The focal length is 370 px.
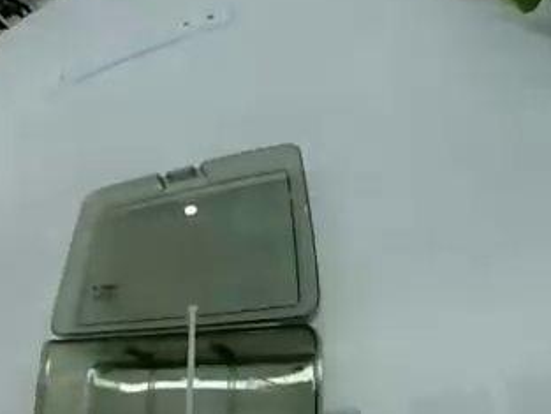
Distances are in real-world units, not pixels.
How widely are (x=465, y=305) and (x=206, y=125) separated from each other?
0.24m

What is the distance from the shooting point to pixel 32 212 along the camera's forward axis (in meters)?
0.32

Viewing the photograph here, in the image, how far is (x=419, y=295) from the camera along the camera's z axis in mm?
202

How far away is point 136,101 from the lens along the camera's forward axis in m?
0.37

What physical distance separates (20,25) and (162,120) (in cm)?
90.2

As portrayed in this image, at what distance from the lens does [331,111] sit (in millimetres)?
293

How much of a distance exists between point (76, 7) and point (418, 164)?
2.612 ft

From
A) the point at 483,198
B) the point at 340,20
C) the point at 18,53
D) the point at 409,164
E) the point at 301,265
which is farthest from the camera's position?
the point at 18,53

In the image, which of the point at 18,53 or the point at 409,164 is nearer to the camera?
the point at 409,164

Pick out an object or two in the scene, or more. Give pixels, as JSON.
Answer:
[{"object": "clear divider", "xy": [191, 370]}]

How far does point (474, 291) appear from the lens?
19.5 cm

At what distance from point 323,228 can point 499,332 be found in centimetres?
12.8

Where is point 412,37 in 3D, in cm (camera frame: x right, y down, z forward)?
(14.4, -17.4, 33.3)

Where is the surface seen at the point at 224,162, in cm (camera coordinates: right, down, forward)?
(-3.3, -2.9, 24.4)

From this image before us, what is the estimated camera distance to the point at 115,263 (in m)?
0.23

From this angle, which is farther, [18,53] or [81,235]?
[18,53]

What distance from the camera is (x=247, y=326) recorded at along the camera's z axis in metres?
0.17

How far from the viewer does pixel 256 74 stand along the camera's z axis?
341 millimetres
